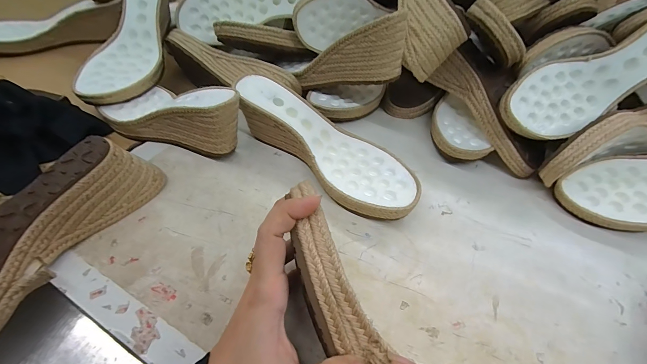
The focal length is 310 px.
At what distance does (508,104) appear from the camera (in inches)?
12.83

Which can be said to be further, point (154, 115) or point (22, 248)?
point (154, 115)

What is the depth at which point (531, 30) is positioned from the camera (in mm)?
402

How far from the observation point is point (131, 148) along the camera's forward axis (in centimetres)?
37.0

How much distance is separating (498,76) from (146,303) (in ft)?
1.454

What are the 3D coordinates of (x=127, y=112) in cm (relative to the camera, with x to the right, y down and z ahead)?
(-24.4, -8.7, 38.4)

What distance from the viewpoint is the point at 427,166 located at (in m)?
0.376

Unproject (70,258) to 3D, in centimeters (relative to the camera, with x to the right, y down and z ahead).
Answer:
(-22.1, 6.7, 26.9)

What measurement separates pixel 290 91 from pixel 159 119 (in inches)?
5.87

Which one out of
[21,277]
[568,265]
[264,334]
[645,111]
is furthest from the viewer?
[645,111]

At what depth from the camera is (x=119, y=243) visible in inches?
11.20

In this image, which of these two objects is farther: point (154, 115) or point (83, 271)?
point (154, 115)

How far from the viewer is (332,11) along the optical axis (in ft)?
1.363

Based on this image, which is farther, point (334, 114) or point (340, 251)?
point (334, 114)

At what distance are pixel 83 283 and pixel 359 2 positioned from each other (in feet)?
1.434

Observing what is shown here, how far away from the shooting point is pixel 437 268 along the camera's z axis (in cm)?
28.5

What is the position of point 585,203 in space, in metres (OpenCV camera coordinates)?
(0.282, 0.023, 0.332)

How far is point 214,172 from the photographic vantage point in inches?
13.72

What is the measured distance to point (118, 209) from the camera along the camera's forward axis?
0.297m

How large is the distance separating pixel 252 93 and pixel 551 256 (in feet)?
1.159

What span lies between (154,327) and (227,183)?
0.499ft

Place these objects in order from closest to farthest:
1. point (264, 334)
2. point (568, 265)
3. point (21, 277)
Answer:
point (264, 334), point (21, 277), point (568, 265)

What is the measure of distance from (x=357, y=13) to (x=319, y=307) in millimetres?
394
